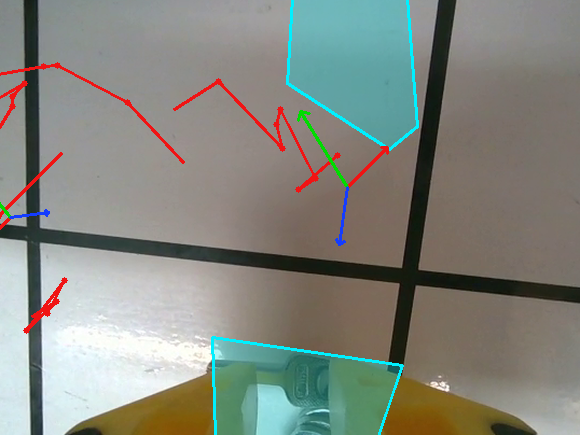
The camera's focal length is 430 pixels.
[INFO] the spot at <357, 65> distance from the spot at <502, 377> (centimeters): 8.5
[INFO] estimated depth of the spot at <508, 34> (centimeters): 9.6
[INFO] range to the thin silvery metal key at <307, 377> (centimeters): 11.1
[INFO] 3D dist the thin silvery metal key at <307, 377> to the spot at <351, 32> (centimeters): 8.6
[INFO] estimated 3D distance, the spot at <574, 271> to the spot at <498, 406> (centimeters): 3.9
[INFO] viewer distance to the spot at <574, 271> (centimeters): 10.2
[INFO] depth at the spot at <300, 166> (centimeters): 10.4
